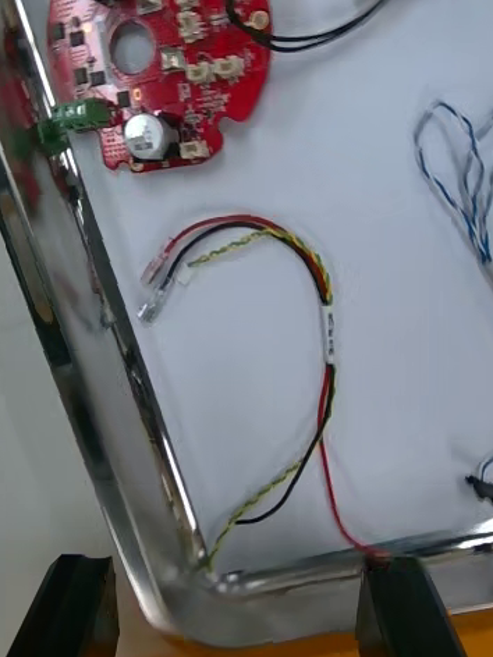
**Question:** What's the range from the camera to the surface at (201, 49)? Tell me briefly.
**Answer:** Approximately 0.192 m.

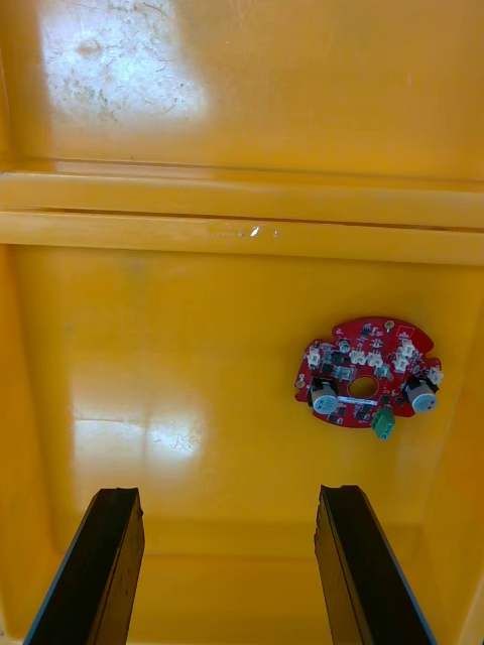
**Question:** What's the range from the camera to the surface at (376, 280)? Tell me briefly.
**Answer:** Approximately 0.248 m.

